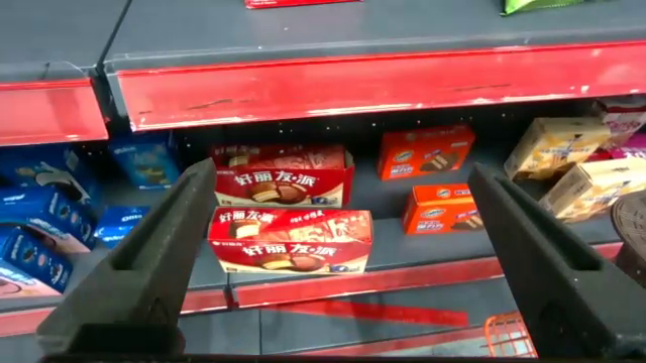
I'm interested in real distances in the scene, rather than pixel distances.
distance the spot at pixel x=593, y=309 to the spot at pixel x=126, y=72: 0.26 m
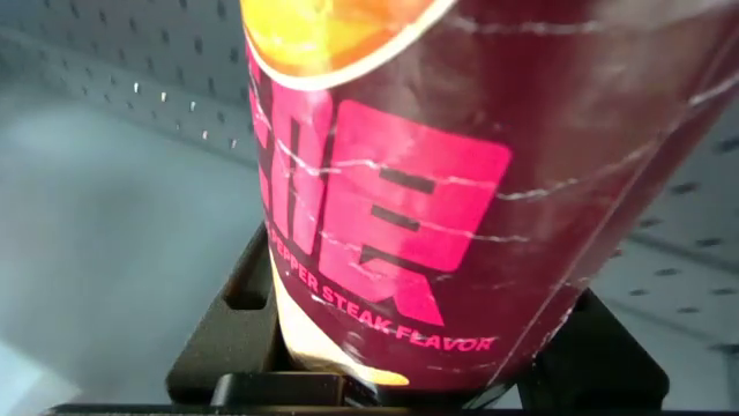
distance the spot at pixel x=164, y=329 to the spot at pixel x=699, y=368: 0.35 m
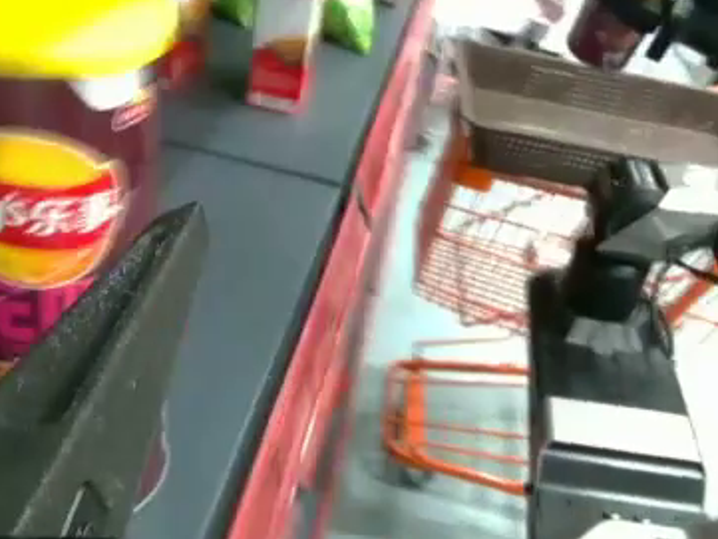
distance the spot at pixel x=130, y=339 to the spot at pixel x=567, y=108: 1.12 m
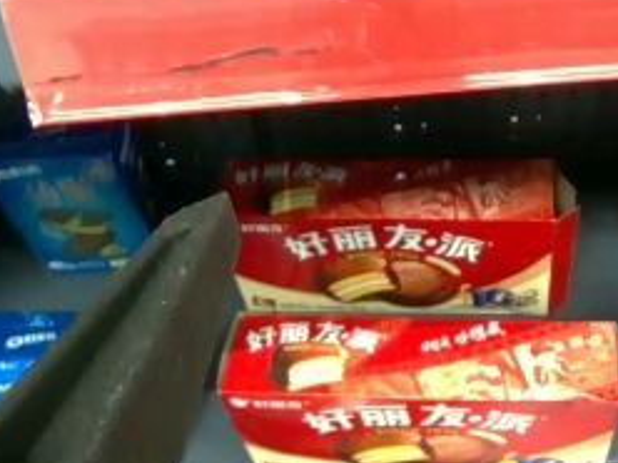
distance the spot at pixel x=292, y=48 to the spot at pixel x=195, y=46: 0.03 m
